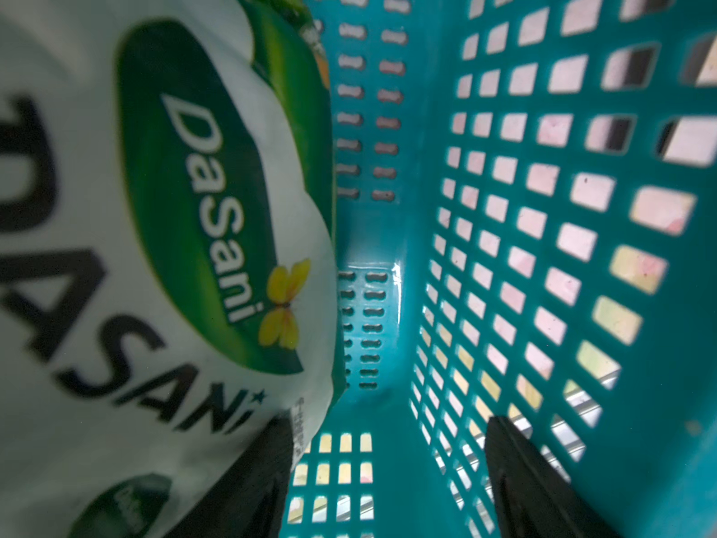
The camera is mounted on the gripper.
> In this wrist-camera shot, is the teal basket at 582,217 to the right or the left of the green fertilizer bag at 137,334?
right
> To end up at the green fertilizer bag at 137,334, does the teal basket at 582,217 have to move farther from the camera or closer to it?
closer
> vertically in the picture, does the green fertilizer bag at 137,334 go down or up to reach the teal basket at 582,217?
up
